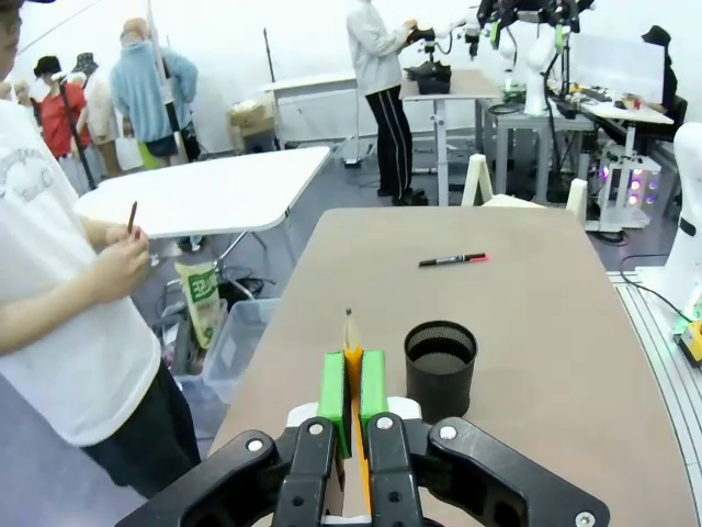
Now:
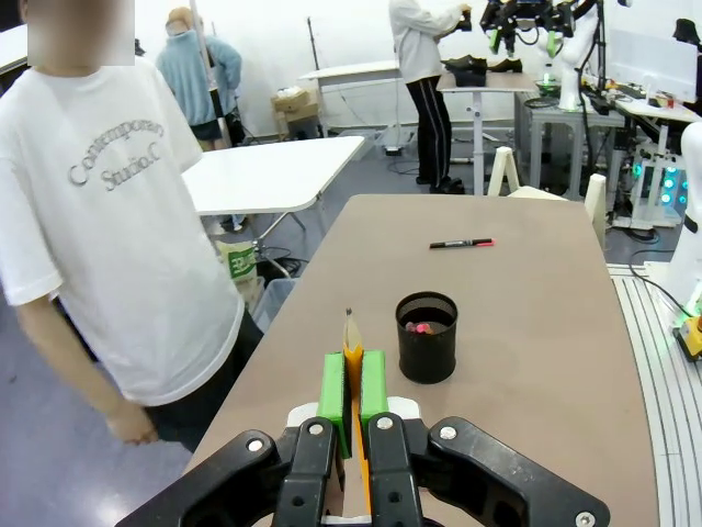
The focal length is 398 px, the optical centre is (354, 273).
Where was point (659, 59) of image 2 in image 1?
[625, 62]
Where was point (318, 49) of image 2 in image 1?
[274, 61]
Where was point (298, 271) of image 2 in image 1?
[262, 292]
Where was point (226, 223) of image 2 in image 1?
[183, 243]
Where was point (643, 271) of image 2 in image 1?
[635, 277]
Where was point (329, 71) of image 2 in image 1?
[285, 83]
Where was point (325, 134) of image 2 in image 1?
[282, 148]
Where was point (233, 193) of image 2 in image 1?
[193, 212]
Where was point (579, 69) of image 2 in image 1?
[545, 73]
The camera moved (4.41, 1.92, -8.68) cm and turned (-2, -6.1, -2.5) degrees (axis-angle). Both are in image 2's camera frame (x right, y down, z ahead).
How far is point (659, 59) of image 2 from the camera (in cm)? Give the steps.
In image 1: (625, 62)
Lens distortion: too large to triangulate
Depth ≈ 164.8 cm
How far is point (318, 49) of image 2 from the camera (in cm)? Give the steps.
In image 1: (274, 61)
Lens distortion: too large to triangulate
Depth ≈ 380.5 cm
